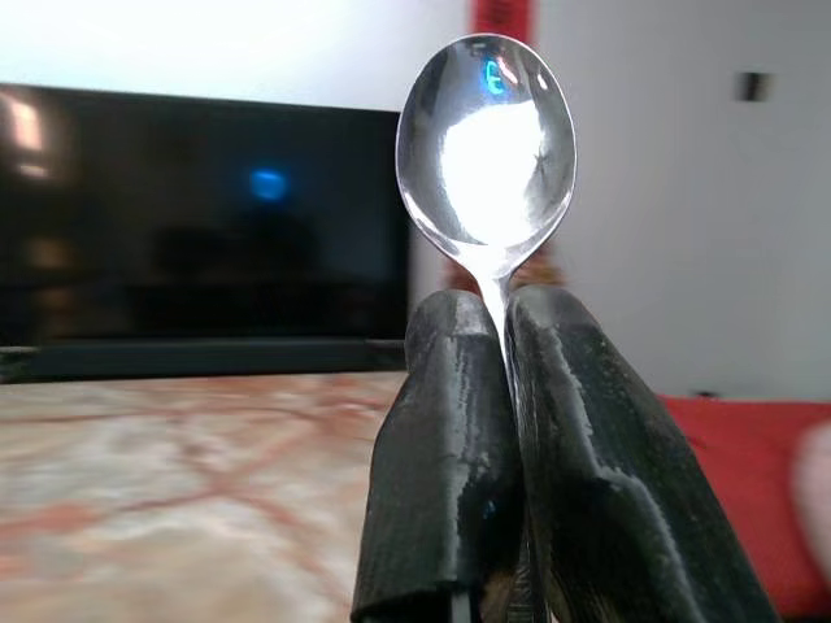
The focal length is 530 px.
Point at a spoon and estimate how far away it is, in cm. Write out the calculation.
Pixel: (486, 152)
Endpoints: (396, 165), (558, 222)
Apparent size = sqrt((558 - 396)**2 + (222 - 165)**2) = 172 px
Physical size ~ 3.9 cm
Distance from the camera = focal length * physical size / apparent size = 530 * 3.9 / 172 = 12.0 cm
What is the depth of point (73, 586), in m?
0.338
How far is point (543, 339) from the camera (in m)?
0.071
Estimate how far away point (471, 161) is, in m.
0.113
